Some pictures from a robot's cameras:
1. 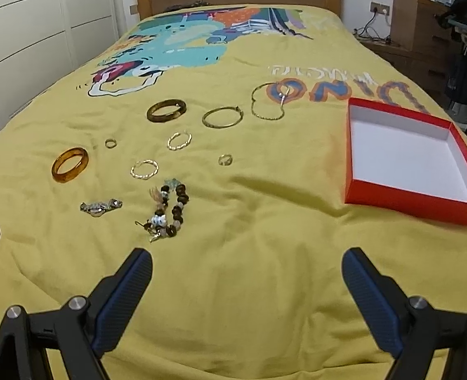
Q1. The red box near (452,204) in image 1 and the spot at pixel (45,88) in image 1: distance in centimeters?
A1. ~175.3 cm.

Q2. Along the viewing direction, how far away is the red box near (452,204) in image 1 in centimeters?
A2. ~20.1 cm.

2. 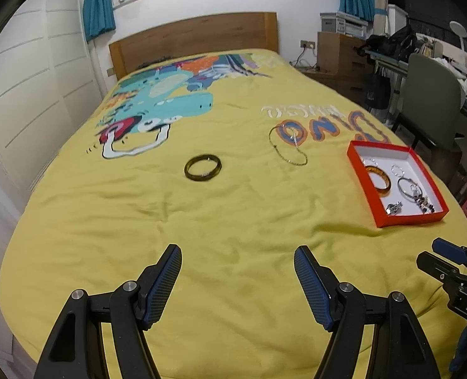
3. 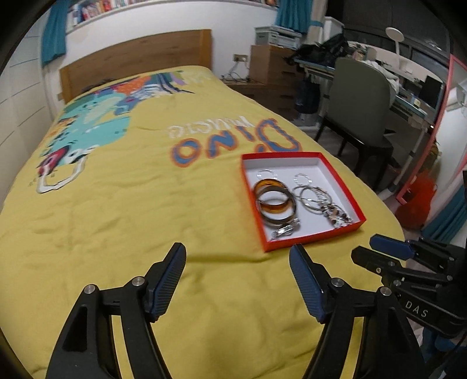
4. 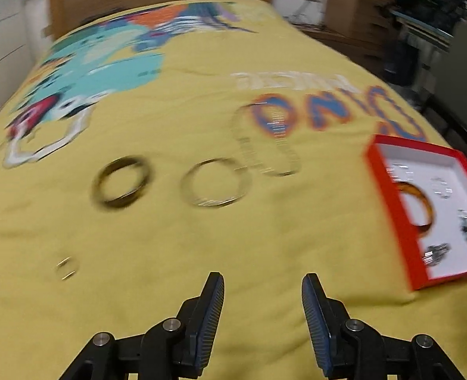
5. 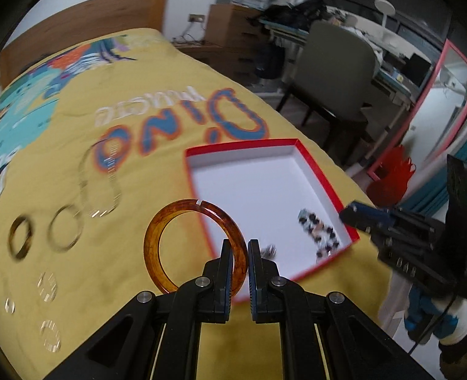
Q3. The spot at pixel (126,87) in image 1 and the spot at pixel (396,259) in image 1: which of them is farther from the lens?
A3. The spot at pixel (126,87) in image 1.

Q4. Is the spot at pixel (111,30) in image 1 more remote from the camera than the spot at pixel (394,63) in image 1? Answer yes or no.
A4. Yes.

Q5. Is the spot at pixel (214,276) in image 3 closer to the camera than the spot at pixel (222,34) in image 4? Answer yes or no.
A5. Yes.

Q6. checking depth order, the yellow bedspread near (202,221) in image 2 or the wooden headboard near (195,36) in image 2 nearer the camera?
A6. The yellow bedspread.

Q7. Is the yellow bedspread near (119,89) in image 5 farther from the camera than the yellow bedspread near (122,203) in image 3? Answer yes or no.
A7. Yes.

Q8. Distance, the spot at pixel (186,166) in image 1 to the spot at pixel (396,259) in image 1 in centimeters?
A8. ~27.1 cm.

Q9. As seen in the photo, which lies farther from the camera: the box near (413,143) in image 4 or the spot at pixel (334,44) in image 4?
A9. The spot at pixel (334,44) in image 4.

